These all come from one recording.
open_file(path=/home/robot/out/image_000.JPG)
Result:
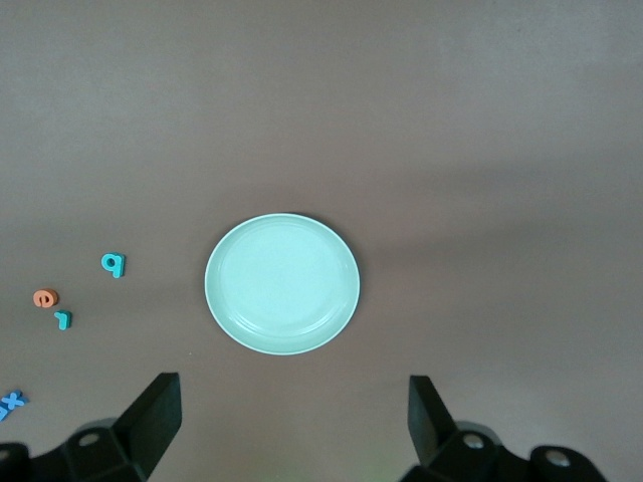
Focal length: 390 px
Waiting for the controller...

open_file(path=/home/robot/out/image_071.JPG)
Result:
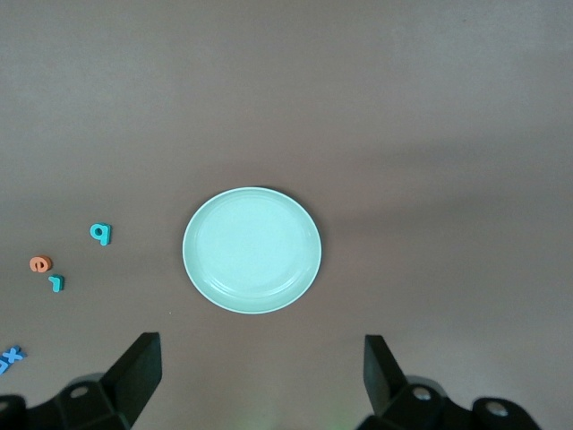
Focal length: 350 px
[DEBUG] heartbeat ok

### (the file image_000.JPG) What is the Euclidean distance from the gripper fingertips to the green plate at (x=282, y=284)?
Approximately 361mm.

